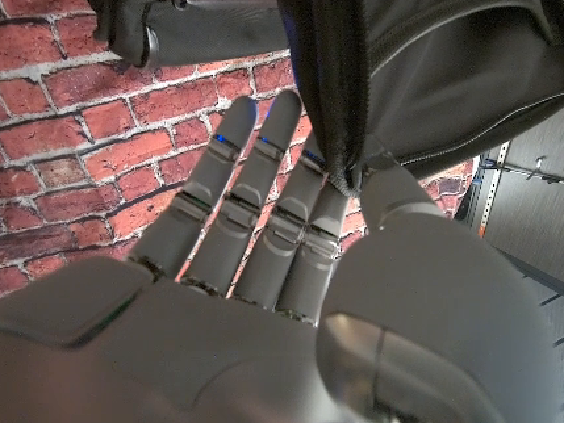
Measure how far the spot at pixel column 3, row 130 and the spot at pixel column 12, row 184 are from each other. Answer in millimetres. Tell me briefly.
Close to 107 mm.
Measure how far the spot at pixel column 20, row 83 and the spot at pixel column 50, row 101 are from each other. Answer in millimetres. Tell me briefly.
Close to 52 mm.
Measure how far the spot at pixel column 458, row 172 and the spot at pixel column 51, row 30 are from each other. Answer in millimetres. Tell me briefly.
Close to 1241 mm.
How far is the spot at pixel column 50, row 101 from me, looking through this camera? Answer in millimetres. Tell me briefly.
About 571 mm.
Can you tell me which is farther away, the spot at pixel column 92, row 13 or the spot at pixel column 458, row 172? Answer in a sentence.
The spot at pixel column 458, row 172 is the more distant one.
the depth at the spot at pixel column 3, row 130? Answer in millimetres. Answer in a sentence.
The spot at pixel column 3, row 130 sits about 595 mm away.
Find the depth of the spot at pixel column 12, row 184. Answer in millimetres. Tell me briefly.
637 mm.
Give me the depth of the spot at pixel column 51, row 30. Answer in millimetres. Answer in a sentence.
The spot at pixel column 51, row 30 sits about 548 mm away.
